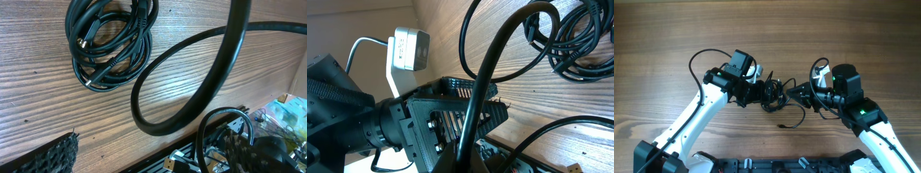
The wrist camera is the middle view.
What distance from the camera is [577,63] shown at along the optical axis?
0.779 ft

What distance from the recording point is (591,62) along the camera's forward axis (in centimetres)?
22.1

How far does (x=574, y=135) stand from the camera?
0.276 m

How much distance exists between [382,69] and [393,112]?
0.754 meters

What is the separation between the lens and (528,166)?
367mm

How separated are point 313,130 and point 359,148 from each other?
0.162ft

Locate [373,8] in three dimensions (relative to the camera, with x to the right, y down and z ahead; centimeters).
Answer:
(-41.8, -37.4, 81.2)

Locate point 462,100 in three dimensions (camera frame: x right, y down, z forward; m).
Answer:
(0.002, 0.012, 0.138)

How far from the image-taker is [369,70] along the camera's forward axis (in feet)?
2.628

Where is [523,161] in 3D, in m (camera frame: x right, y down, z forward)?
(0.143, 0.171, 0.382)

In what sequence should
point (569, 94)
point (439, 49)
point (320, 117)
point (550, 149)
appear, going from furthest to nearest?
1. point (439, 49)
2. point (550, 149)
3. point (569, 94)
4. point (320, 117)

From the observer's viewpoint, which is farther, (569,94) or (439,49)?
(439,49)

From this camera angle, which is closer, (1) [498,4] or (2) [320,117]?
(2) [320,117]

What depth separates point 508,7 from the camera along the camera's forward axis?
12.61 inches

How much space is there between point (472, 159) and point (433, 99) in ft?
0.235

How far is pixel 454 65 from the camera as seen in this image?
2.071ft

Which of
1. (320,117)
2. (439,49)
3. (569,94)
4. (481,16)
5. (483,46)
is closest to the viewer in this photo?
(320,117)

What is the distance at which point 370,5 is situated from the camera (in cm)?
80.5

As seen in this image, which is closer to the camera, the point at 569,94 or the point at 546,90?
the point at 569,94

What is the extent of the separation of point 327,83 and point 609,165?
37.3cm

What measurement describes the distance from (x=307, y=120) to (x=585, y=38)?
1.055 feet

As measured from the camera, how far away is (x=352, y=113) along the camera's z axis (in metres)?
0.191

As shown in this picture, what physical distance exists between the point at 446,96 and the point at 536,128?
280 mm
